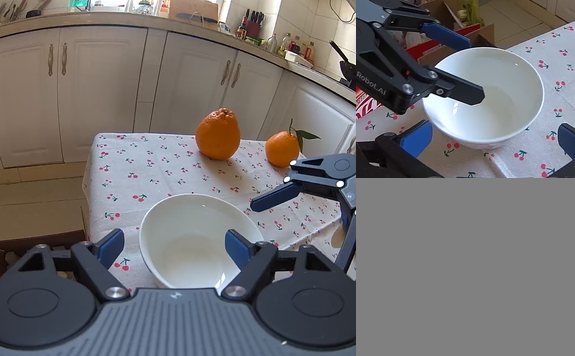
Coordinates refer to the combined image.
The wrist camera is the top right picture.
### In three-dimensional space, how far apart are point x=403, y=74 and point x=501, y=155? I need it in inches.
5.0

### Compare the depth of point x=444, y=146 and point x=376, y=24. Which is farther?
point x=444, y=146

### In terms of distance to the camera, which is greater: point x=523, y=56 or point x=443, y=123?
point x=523, y=56

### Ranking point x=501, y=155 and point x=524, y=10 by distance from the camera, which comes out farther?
point x=524, y=10

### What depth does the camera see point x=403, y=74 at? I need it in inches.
5.1

